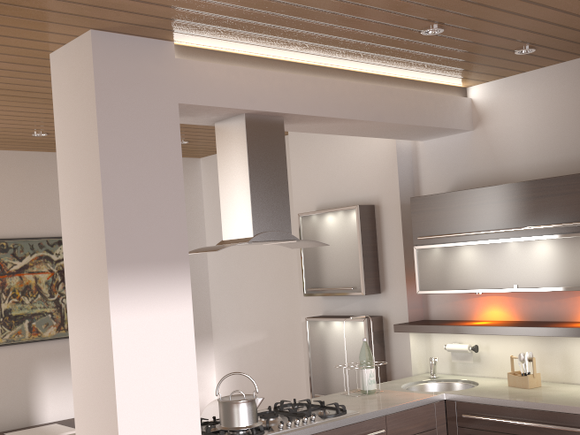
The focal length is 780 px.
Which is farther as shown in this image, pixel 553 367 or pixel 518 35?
pixel 553 367

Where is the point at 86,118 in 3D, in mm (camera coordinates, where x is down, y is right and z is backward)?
(-413, -848, -3273)

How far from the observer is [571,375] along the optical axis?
173 inches

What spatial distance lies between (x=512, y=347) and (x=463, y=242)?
2.37 ft

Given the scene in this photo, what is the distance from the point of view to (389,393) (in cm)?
447

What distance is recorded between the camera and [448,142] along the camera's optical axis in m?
5.03

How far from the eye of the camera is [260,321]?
6493 millimetres

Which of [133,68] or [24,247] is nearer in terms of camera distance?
[133,68]

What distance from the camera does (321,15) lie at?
327 centimetres

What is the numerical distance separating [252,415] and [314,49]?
1745mm

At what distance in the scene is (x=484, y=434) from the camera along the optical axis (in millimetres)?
4170

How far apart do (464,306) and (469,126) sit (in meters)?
1.12

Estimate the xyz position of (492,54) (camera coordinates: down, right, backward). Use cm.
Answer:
(-84, 105, -413)

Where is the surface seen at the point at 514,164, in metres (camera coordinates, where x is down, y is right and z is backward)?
(-0.31, 1.32, -4.67)

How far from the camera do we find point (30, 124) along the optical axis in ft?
16.5

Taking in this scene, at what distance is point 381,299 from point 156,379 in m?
2.33

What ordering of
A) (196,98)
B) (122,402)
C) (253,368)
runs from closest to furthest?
(122,402), (196,98), (253,368)

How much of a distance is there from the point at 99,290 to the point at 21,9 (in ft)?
3.70

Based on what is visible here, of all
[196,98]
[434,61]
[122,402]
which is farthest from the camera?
[434,61]

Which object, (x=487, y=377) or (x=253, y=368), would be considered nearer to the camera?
(x=487, y=377)

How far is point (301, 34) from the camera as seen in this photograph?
139 inches

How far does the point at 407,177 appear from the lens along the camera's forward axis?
205 inches

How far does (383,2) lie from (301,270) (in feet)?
9.84
